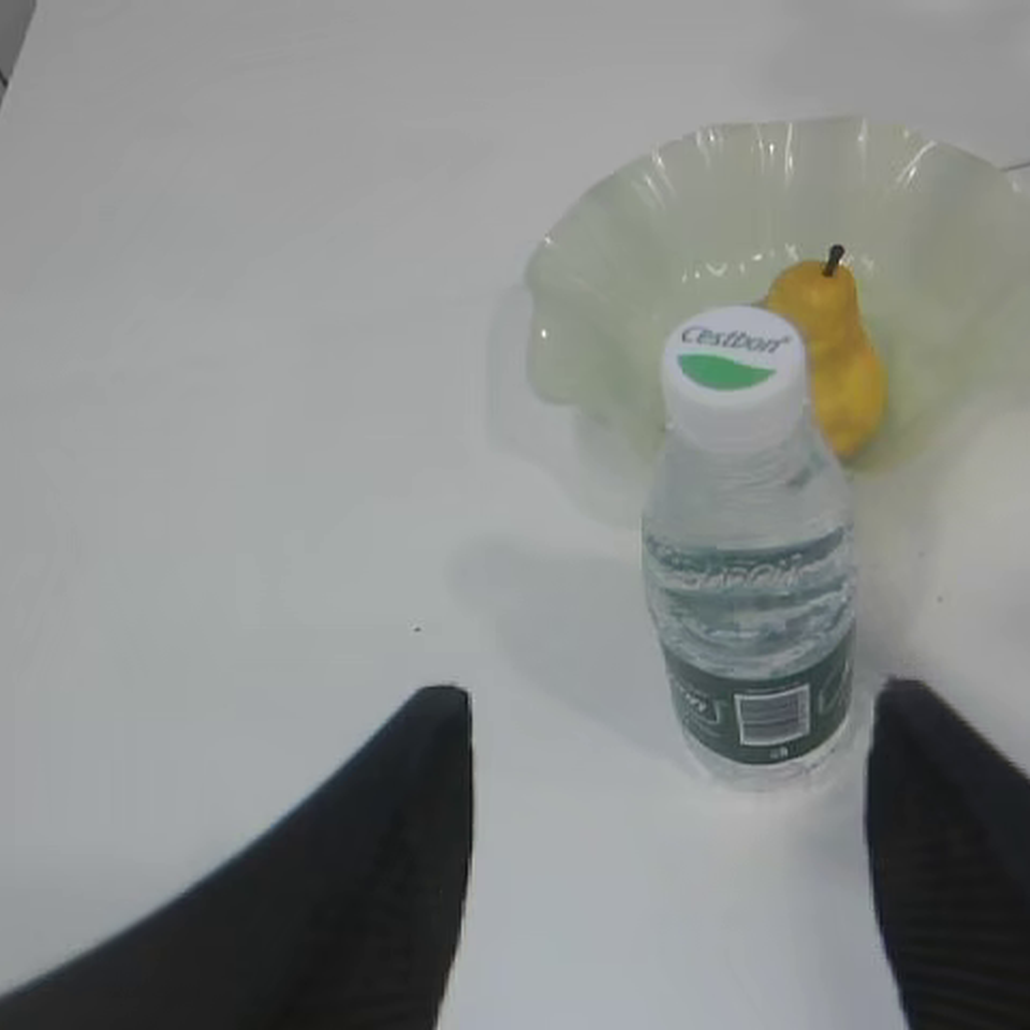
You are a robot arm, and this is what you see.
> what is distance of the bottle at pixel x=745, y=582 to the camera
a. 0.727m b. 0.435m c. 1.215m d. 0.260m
d. 0.260m
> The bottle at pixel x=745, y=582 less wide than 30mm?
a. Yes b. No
b. No
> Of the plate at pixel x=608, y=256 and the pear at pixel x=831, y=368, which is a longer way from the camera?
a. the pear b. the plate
b. the plate
